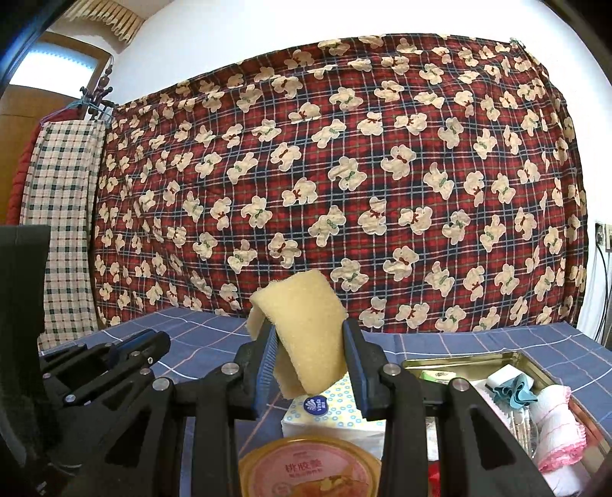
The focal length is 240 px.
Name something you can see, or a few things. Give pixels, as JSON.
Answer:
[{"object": "tin", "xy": [536, 367]}]

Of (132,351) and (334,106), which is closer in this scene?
(132,351)

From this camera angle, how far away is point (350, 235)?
46.2cm

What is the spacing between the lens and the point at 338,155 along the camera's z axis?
0.441 meters

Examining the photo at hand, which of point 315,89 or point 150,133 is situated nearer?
point 315,89

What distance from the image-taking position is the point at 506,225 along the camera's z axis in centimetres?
38.9

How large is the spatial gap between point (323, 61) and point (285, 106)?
17.2 cm

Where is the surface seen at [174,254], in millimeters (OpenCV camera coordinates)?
(-367, -25, 570)

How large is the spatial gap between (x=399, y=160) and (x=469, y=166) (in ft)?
0.561

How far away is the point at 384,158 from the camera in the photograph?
1.381 feet

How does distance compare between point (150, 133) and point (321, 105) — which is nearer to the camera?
point (321, 105)

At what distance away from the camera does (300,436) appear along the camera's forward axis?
0.143m

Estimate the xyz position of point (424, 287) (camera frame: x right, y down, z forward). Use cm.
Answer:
(24.4, 5.1, 45.6)

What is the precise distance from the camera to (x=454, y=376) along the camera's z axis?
225 mm

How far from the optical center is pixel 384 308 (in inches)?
18.88

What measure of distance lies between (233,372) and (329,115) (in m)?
0.540

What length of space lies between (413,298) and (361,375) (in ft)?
1.437

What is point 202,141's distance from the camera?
52.9cm
